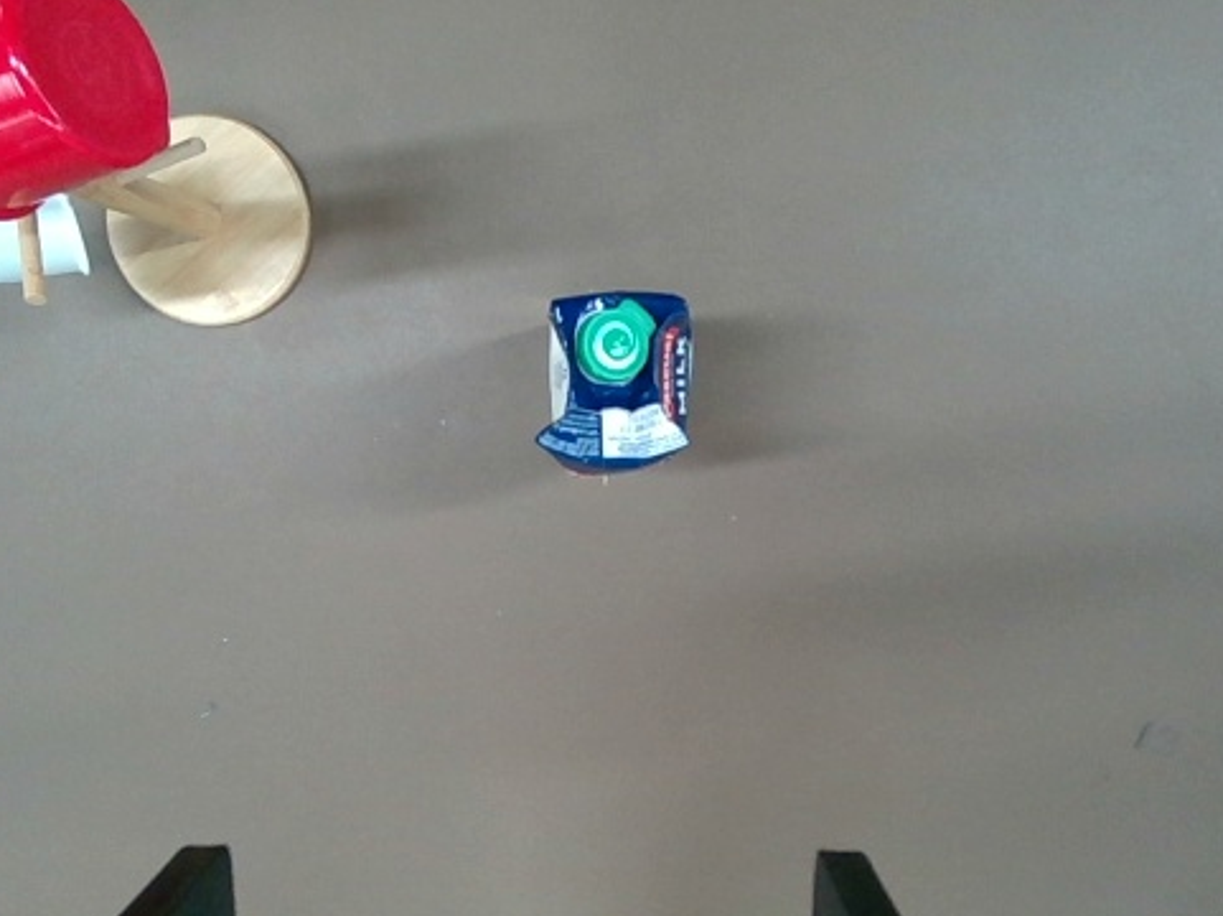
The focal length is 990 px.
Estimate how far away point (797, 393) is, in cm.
61.5
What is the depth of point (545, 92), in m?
0.590
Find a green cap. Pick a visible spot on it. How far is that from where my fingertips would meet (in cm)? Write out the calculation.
Where the fingertips would meet: pixel (523, 910), depth: about 16.4 cm
Green cap: pixel (614, 337), depth: about 41.6 cm
Ahead = object depth - fingertip depth = 41.6 - 16.4 = 25.2 cm
Right of the fingertips: about 2.3 cm
Down from the fingertips: about -14.7 cm
Distance = sqrt(ahead^2 + right^2 + down^2) = sqrt(25.2^2 + 2.3^2 + (-14.7)^2) = 29.3 cm
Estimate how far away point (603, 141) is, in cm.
59.4
